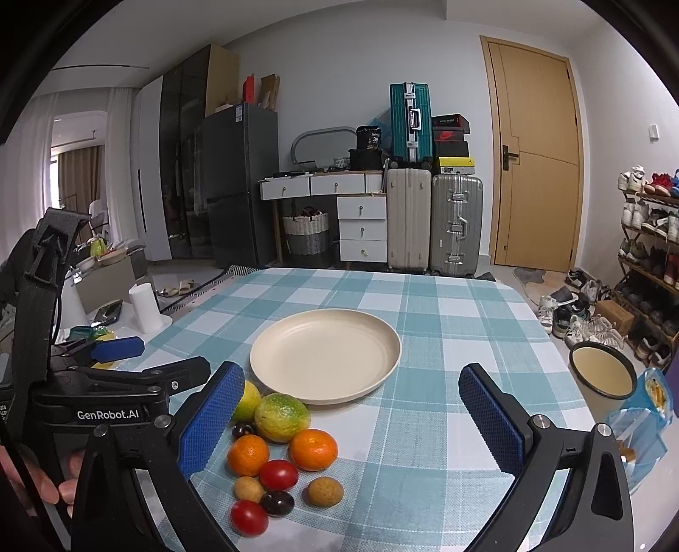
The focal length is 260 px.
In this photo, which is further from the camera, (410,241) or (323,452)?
(410,241)

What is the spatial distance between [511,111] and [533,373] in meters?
2.352

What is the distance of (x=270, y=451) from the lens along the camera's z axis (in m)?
0.214

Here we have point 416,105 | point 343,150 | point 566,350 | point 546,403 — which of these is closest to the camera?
point 546,403

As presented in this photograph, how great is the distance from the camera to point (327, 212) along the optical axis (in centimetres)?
205.5

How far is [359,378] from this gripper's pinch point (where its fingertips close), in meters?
0.191

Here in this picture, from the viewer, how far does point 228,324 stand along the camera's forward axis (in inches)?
17.42

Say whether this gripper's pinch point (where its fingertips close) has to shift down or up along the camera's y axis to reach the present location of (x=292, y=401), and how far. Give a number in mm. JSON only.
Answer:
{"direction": "down", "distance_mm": 65}

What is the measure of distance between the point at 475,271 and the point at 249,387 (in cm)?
197.0

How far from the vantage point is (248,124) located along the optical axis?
1.668 meters

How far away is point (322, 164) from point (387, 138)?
65.8cm

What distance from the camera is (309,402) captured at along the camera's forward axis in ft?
0.822

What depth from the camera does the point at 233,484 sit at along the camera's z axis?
0.566 feet

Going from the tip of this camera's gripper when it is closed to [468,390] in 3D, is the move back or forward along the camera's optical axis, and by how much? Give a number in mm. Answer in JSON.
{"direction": "back", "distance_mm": 29}

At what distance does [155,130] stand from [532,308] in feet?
12.777

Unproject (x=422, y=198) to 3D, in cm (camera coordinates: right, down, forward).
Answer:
(46.8, -63.6, 160.4)

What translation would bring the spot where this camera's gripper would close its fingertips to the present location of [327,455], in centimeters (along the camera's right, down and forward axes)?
(-2.1, 10.0, 6.1)

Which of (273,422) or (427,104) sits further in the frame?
(427,104)

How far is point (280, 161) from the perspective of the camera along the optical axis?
221.6cm

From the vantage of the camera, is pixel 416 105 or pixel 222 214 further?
pixel 222 214

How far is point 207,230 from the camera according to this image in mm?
2295

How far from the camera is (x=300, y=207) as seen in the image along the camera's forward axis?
2.283 metres

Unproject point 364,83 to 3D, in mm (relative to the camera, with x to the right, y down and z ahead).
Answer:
(113, -1844, 1726)

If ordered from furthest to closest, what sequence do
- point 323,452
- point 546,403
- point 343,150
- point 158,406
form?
point 343,150
point 546,403
point 323,452
point 158,406

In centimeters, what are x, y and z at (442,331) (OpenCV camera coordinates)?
(14.7, 5.9, 40.1)

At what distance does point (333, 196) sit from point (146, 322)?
1780 millimetres

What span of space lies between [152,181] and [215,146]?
1.172 meters
